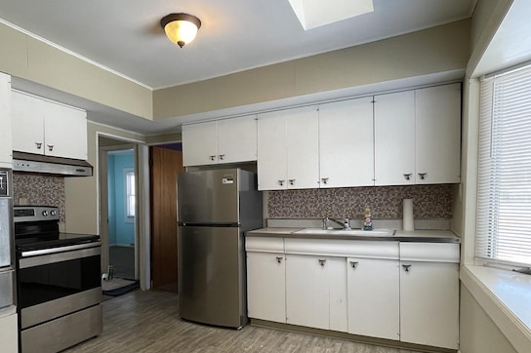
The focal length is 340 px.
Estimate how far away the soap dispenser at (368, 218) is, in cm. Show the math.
Opposite edges: (367, 206), (367, 230)
Physical size ≈ 23.2 cm
Size in pixels = 230 - 206 = 24 px
Depth = focal length · physical size / size in pixels = 340 · 23.2 / 24 = 328.7 cm
